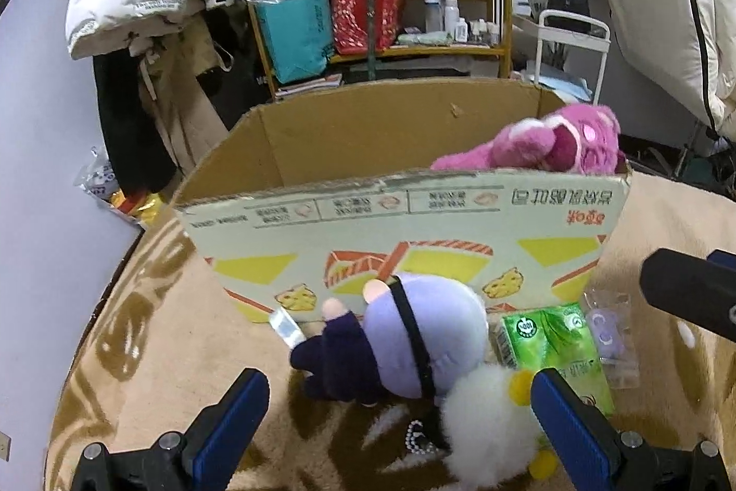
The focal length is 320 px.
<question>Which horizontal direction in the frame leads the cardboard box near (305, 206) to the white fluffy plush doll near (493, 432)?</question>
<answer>right</answer>
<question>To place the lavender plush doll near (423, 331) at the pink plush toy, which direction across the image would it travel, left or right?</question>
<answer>right</answer>
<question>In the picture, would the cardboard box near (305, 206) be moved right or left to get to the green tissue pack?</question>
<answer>right</answer>
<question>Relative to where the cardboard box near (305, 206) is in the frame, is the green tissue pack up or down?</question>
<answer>down</answer>
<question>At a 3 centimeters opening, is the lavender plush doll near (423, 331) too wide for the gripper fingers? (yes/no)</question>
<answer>yes</answer>
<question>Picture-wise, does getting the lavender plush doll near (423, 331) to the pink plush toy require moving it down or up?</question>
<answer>up</answer>
